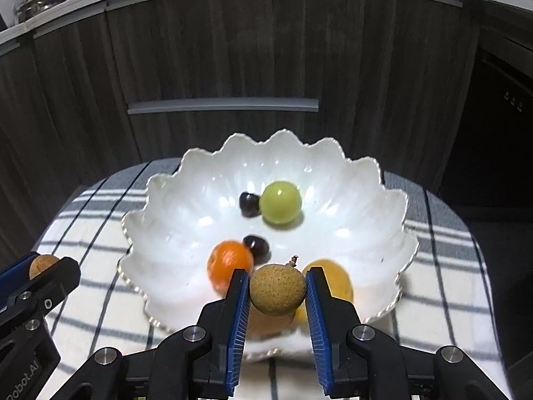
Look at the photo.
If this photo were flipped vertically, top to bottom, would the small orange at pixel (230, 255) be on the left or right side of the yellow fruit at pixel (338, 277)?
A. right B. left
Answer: B
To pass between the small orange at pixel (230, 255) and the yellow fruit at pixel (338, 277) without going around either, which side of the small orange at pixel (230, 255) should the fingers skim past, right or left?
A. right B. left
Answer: A
